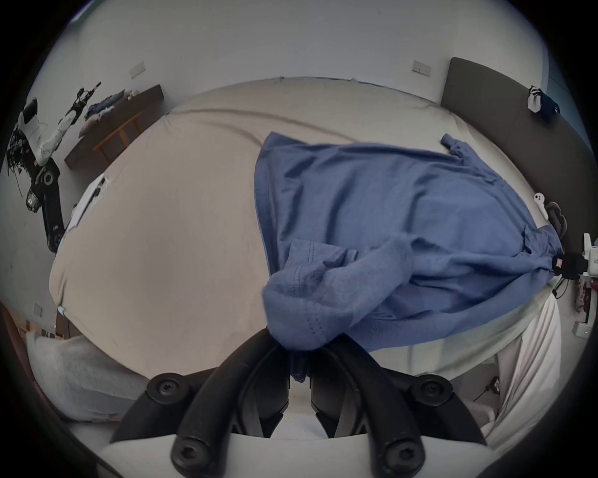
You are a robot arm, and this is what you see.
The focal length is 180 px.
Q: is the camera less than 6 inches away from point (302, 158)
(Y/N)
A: N.
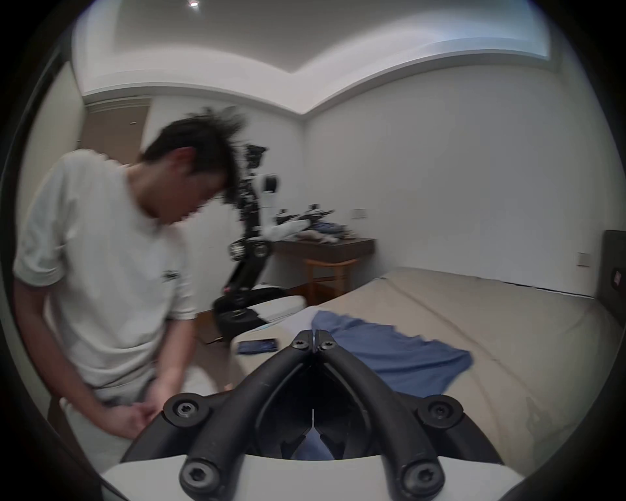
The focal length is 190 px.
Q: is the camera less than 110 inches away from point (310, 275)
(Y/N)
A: Y.
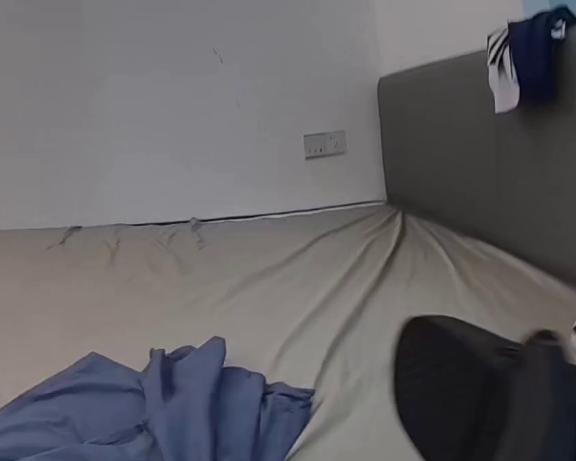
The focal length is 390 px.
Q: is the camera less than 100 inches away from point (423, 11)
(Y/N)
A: Y.
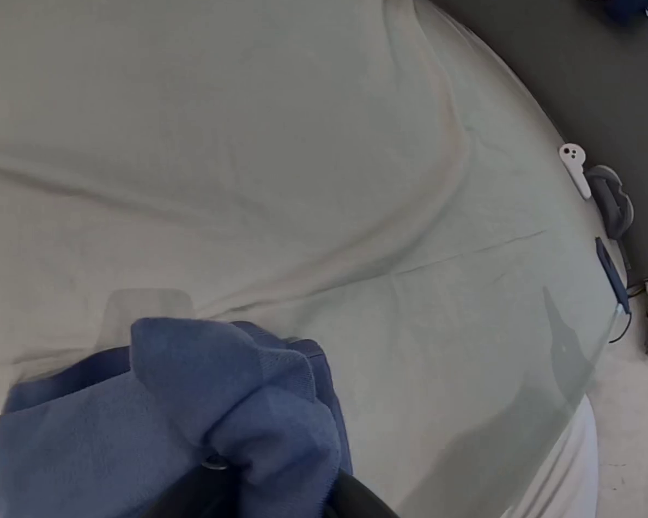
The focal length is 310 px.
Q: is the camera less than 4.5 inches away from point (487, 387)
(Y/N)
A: N.
